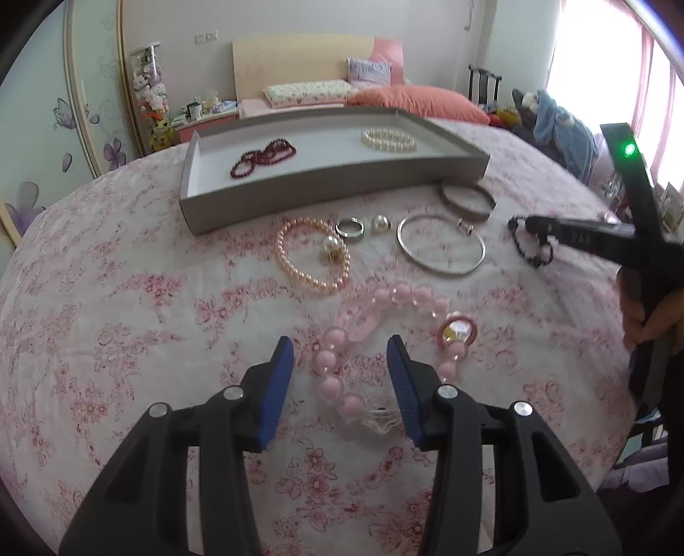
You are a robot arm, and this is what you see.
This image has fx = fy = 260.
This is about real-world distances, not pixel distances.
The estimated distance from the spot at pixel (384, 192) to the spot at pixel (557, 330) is 19.3 centimeters.
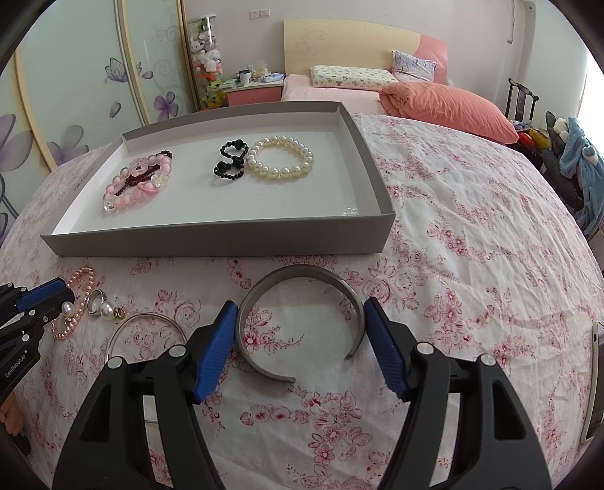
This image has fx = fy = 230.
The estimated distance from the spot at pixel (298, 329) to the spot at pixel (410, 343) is 6.0 centimeters.
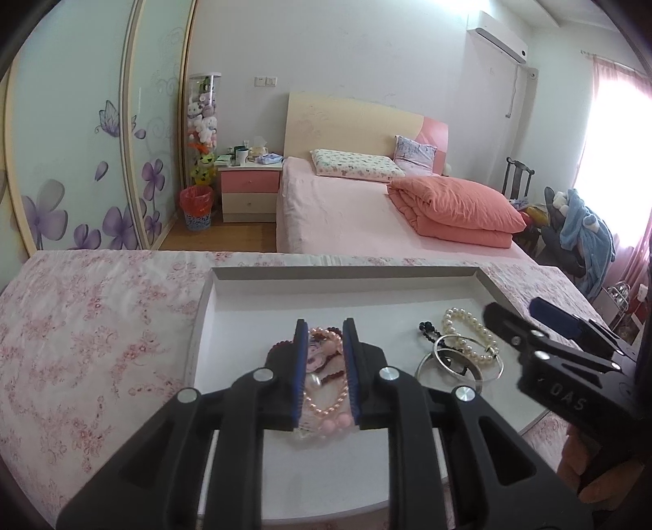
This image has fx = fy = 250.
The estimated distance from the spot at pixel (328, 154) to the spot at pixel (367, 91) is 70.8 centimeters.
